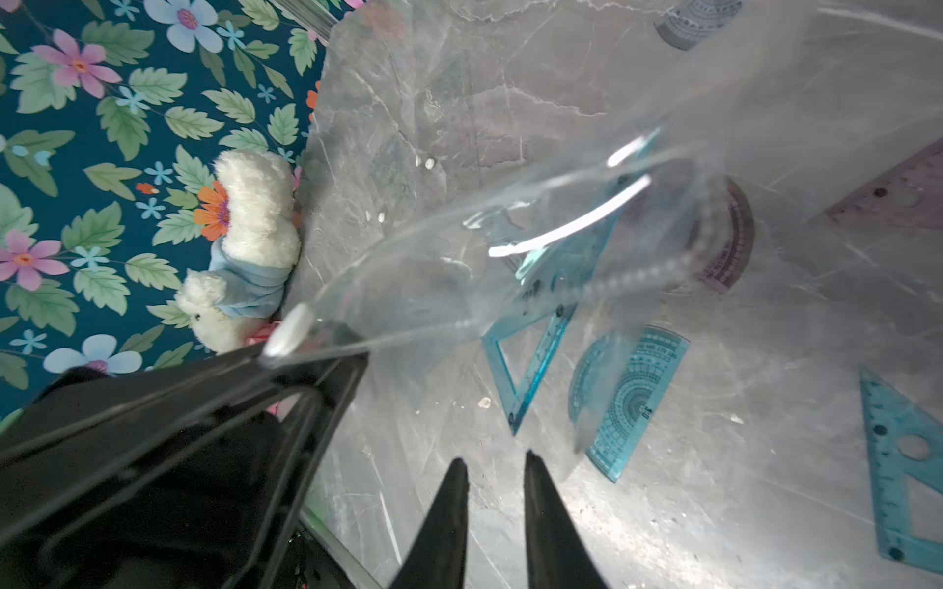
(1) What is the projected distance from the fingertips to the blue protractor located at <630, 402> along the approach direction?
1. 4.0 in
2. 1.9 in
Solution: 1
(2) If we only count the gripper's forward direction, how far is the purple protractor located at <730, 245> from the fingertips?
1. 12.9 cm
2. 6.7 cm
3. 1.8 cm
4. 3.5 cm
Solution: 1
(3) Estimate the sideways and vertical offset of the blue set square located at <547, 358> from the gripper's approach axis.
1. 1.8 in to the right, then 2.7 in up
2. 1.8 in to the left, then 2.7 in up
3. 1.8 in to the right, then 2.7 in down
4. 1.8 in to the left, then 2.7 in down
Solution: 3
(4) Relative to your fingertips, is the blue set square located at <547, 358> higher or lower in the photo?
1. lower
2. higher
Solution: 2
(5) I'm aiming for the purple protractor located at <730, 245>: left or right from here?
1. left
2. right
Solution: 2
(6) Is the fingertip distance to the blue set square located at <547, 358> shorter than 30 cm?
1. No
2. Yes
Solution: 2
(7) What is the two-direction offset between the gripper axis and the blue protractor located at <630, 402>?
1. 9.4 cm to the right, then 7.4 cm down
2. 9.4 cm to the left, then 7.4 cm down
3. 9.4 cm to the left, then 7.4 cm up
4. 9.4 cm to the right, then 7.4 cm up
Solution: 1
